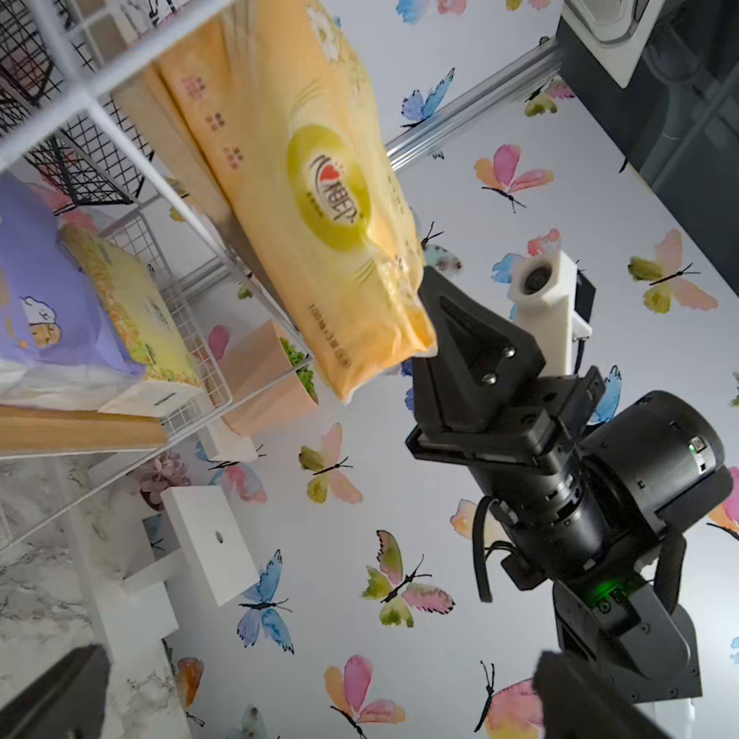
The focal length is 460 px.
Is the yellow wrapper at x=268, y=82 located at the right of the gripper, in this picture? (Y/N) Answer: N
would 15cm of forward travel leave the gripper short of the yellow wrapper at x=268, y=82
(Y/N) Answer: N
